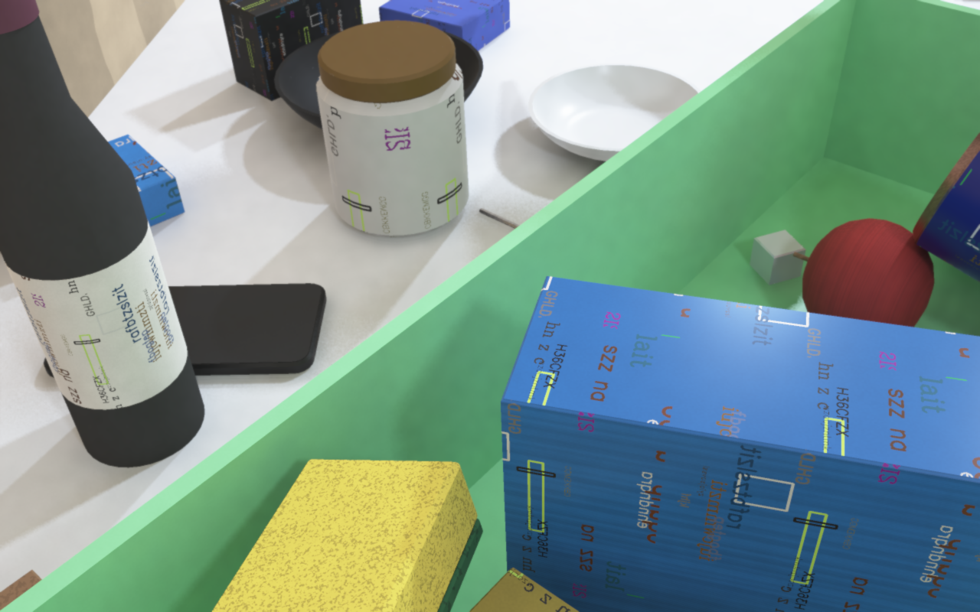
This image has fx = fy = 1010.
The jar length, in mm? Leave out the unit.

129

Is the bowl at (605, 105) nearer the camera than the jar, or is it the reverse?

jar

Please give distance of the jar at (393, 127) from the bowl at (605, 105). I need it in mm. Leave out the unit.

217

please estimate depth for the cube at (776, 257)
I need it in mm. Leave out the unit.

557

